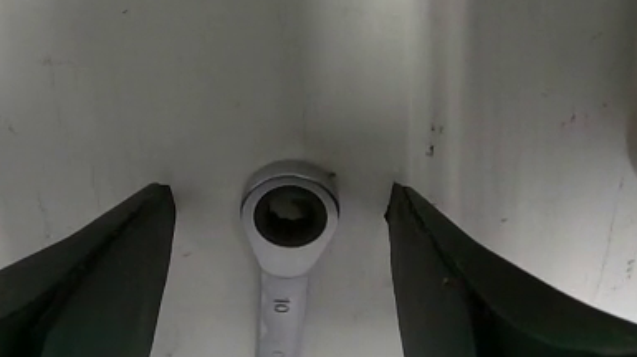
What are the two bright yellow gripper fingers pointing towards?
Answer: The gripper fingers are dark, not bright yellow, and they point in towards the silver tool between them.
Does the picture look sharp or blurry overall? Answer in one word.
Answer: Blurry
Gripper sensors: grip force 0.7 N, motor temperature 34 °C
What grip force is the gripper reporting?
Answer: The gripper is reporting a grip force of 0.7 N.
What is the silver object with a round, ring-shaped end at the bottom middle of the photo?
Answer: A ring-end wrench
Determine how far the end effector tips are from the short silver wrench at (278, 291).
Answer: 1 inch
